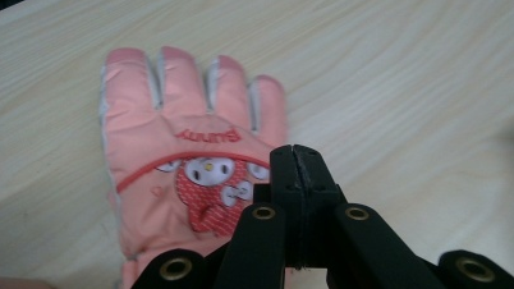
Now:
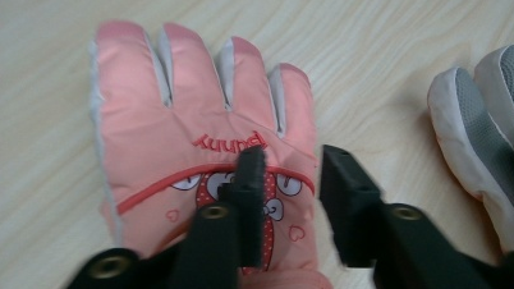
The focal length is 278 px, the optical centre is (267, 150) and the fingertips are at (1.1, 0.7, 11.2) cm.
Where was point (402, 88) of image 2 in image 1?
[512, 125]
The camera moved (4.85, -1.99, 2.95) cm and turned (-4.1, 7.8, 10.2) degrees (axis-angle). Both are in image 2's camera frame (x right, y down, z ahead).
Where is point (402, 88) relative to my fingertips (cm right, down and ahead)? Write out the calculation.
Match in image 1: (512, 125)
Lens distortion: small
Corrected for the turn = (512, 125) rotated by (4.1, -7.8, -10.2) degrees = (446, 72)
Disparity in x = 446 - 402 = 44 px
Pixels from centre = 446 - 267 = 179 px
Depth = (focal length * move right - pixels from centre * move ahead) / disparity = (278 * 4.85 - 179 * 2.95) / 44 = (1348.3 - 528.05) / 44 = 820.25 / 44 = 18.6 cm
Right of the camera = (x - centre x) * depth / focal length = (402 - 267) * 18.6 / 278 = 9.0 cm
Down from the camera = (y - centre y) * depth / focal length = (88 - 150) * 18.6 / 278 = -4.1 cm
From the fingertips = (right, down, depth) - fingertips = (9.0, -4.1, 18.6) - (1.1, 0.7, 11.2) = (7.9, -4.8, 7.4) cm
Between the fingers? no
